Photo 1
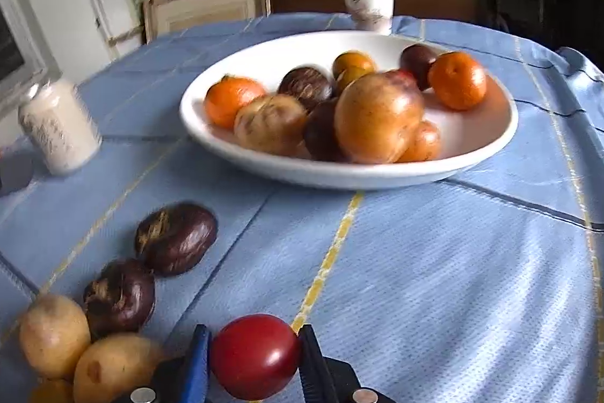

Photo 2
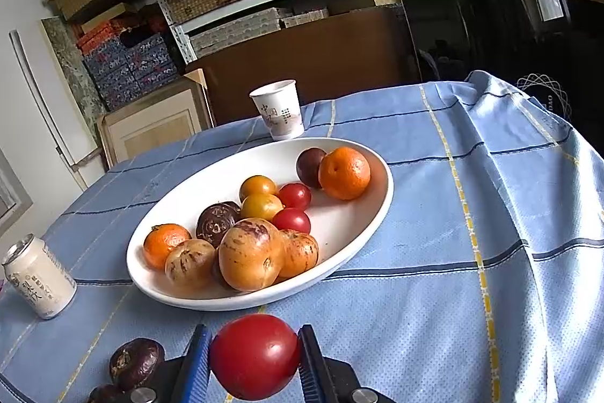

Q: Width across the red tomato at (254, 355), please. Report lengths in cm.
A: Probably around 3.2 cm.
